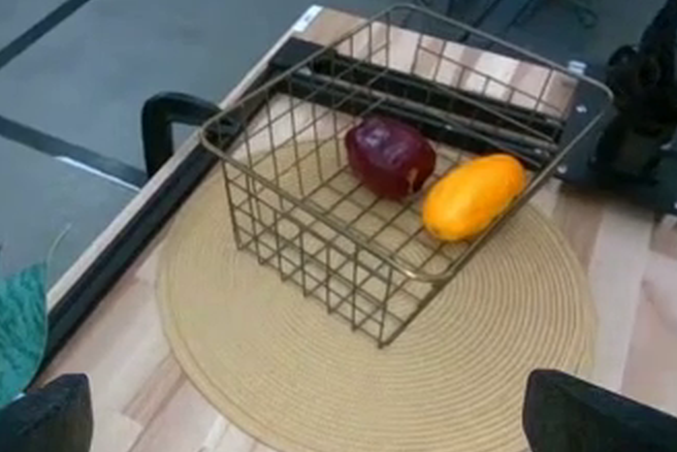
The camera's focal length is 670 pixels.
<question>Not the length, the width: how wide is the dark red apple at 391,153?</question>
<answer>8.2 centimeters</answer>
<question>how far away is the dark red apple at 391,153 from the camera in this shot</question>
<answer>60.1 centimeters</answer>
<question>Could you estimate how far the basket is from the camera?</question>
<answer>77.2 centimeters</answer>
